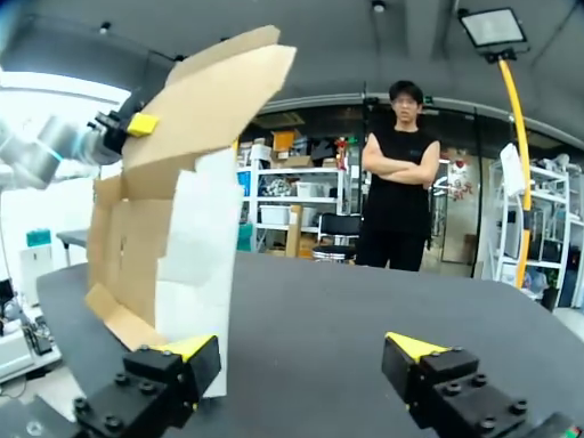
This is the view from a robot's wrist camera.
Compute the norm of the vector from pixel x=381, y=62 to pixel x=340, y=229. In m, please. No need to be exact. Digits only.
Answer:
2.3
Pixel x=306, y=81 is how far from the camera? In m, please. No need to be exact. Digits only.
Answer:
3.0
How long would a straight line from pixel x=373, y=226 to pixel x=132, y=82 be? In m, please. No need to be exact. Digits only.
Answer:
3.7
